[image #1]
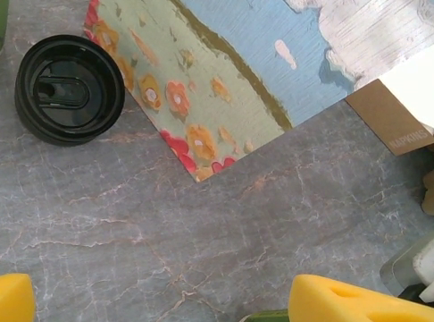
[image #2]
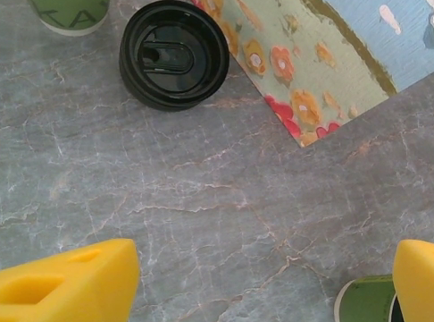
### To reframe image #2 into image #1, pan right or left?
right

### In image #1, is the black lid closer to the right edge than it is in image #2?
no

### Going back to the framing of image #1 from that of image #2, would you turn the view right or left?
right

